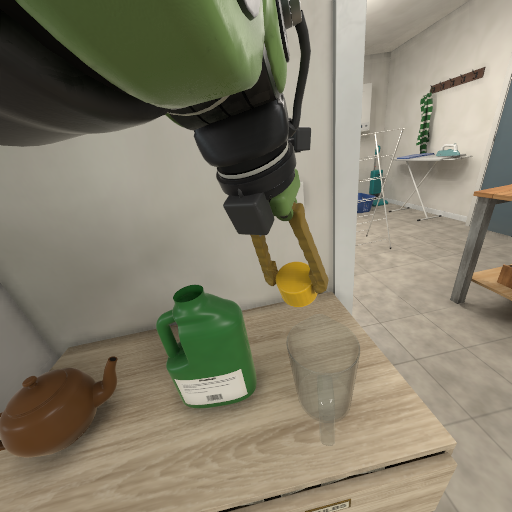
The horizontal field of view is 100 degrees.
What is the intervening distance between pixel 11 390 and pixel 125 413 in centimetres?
35.3

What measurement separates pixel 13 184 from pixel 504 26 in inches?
166.33

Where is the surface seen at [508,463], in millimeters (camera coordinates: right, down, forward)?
(1020, 838, 869)

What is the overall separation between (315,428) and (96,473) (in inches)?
15.19

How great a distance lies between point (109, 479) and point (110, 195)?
554mm

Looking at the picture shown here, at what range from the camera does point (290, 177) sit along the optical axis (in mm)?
178

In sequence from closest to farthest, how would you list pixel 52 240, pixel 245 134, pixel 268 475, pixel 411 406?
1. pixel 245 134
2. pixel 268 475
3. pixel 411 406
4. pixel 52 240

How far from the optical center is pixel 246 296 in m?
0.689

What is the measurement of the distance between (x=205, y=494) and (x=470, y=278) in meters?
2.079

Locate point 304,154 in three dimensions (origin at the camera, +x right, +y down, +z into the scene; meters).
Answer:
(0.122, -0.256, 0.541)

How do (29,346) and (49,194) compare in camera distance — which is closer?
(49,194)

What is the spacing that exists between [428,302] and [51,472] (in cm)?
220.9

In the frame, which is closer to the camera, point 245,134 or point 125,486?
point 245,134

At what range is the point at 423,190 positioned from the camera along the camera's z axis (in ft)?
11.637

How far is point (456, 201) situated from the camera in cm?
306.1

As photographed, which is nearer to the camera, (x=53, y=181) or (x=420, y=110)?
(x=53, y=181)

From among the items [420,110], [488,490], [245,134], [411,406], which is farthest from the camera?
[420,110]

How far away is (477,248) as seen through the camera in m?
1.472

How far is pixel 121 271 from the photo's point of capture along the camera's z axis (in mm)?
599

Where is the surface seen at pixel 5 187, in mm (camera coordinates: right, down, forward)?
(-563, -154, 483)

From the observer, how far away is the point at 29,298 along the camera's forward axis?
1.949ft

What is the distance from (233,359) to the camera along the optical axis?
389 millimetres

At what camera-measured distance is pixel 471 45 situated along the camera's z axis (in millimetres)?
2542
